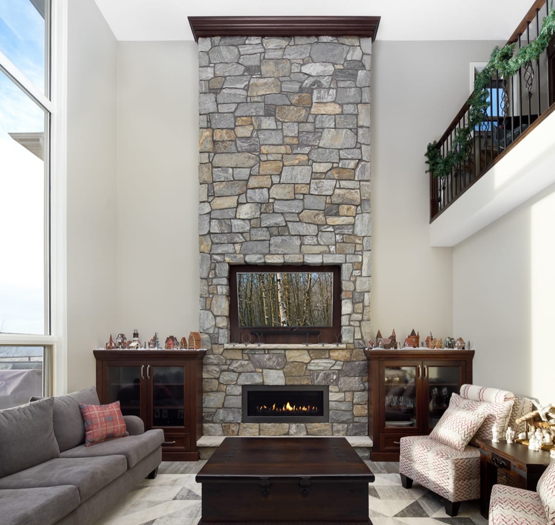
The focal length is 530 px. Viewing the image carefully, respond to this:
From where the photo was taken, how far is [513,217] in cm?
513

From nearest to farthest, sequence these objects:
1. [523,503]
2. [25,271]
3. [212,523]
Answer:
[523,503] < [212,523] < [25,271]

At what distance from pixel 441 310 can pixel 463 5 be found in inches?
144

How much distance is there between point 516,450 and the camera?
3.85 meters

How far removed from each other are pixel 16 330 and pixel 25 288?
0.38 meters

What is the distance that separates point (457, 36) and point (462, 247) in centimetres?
276

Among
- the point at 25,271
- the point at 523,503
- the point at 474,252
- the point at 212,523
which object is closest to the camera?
the point at 523,503

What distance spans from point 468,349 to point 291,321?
84.1 inches

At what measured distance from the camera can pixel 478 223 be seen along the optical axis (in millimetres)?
5529

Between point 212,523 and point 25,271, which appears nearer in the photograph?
point 212,523

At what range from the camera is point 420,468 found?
15.2ft

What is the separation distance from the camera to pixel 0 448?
362 centimetres

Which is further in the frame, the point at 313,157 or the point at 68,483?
the point at 313,157

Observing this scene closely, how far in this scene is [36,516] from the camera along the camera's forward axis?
2.94 m

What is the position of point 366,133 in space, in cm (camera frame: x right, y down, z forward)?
(111, -161, 661)

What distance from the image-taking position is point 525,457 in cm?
365

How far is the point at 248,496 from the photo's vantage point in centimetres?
390

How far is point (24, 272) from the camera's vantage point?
4648 millimetres

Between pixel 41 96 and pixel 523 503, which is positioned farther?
pixel 41 96

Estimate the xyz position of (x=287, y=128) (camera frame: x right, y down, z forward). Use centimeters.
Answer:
(12, -166, 663)

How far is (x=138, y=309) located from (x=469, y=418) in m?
4.14

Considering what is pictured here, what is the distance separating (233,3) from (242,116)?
4.19 ft

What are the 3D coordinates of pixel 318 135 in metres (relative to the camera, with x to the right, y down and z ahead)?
(0.51, -1.58, 6.62)
